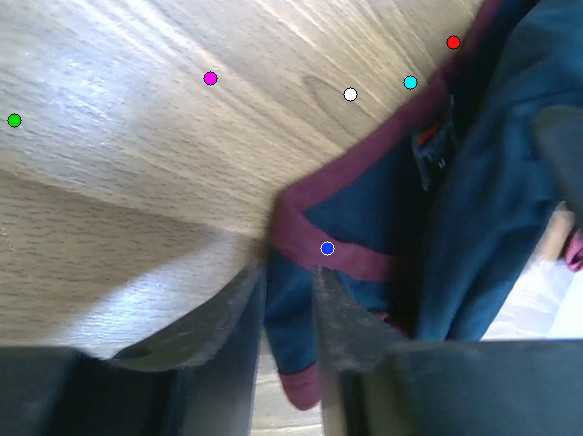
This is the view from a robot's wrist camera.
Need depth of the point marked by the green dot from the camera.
The depth is 10.7 centimeters.
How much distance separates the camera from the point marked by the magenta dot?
The camera is 13.9 centimeters from the point marked by the magenta dot.
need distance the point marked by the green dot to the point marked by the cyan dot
I get 17.2 centimeters.
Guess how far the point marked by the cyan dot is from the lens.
About 21.2 centimeters from the camera.
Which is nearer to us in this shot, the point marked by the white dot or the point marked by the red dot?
The closer one is the point marked by the white dot.
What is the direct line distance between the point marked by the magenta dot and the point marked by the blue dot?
Estimated: 9.5 centimeters.
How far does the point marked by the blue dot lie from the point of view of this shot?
It's about 19.8 centimeters away.
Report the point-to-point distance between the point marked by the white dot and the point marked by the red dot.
Close to 8.5 centimeters.
